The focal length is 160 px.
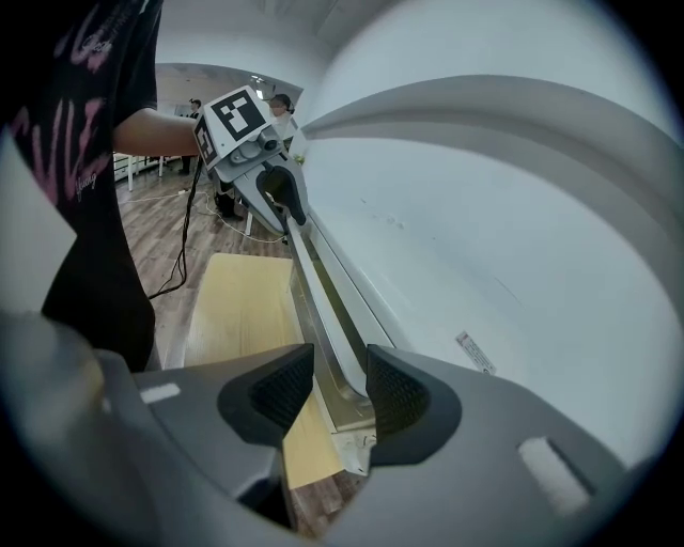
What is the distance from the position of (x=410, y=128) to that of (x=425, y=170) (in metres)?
0.25

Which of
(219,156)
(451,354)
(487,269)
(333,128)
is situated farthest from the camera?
(333,128)

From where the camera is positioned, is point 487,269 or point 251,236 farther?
point 251,236

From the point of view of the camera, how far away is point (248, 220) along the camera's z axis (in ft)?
5.70

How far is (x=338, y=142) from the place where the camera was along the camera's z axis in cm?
113.8

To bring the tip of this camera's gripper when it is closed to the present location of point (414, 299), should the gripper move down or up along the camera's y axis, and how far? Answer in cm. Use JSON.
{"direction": "up", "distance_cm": 2.3}

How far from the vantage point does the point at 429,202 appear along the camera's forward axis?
48.0cm

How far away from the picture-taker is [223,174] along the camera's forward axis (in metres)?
0.15

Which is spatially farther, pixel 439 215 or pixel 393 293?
pixel 439 215

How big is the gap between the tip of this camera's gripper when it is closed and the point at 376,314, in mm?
49

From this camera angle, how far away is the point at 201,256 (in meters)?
1.25

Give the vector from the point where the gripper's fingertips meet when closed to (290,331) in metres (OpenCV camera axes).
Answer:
(-0.118, 0.100, 0.259)

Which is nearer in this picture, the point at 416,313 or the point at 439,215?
the point at 416,313

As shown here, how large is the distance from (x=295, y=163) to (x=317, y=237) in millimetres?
122

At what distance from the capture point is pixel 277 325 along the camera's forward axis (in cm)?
36.2

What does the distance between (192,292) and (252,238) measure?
1.02 metres

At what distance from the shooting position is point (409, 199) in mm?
549

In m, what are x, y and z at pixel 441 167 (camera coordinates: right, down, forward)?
(0.330, -0.335, 0.433)

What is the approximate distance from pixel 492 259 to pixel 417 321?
1.208 feet

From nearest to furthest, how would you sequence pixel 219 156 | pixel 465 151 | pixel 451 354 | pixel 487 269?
pixel 451 354 → pixel 219 156 → pixel 487 269 → pixel 465 151

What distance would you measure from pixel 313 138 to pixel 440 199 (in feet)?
7.17

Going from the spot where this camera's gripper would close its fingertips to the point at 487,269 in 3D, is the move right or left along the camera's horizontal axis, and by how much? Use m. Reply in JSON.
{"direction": "right", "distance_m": 0.369}

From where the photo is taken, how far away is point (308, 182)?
1726 millimetres

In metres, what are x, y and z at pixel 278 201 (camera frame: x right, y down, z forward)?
(-0.107, -0.113, 0.251)

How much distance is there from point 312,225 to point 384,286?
15.8 cm

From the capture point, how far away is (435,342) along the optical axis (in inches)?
4.29

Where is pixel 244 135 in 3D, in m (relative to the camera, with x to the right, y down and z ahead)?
(-0.109, -0.149, 0.133)
